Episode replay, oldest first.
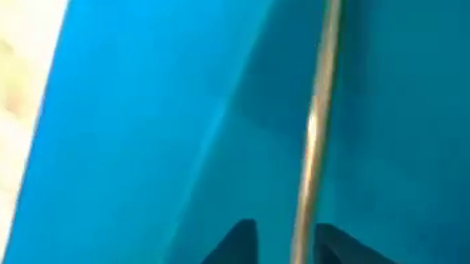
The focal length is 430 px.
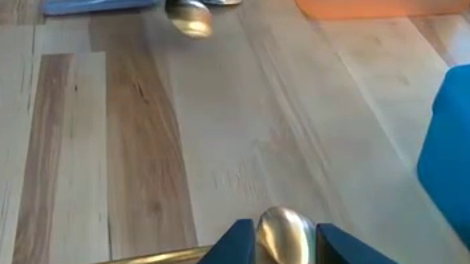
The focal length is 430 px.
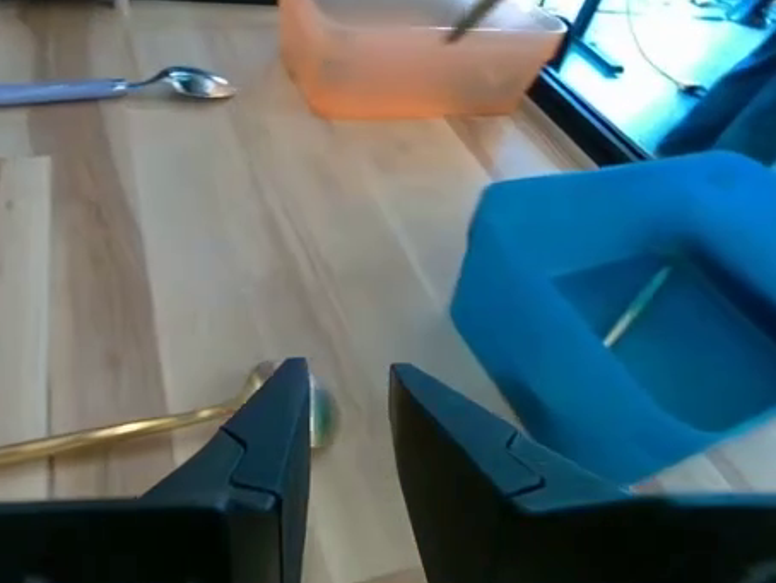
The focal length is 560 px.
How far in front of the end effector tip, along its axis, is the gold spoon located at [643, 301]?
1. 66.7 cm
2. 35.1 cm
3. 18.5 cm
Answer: 3
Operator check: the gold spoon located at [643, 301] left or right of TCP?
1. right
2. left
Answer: 1
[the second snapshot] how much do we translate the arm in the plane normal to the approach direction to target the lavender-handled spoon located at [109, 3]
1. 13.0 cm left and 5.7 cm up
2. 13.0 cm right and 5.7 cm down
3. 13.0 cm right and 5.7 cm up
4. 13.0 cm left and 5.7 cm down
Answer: 1
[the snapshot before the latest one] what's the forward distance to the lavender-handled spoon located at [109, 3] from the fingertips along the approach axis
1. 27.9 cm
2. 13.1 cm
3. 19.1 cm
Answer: 1
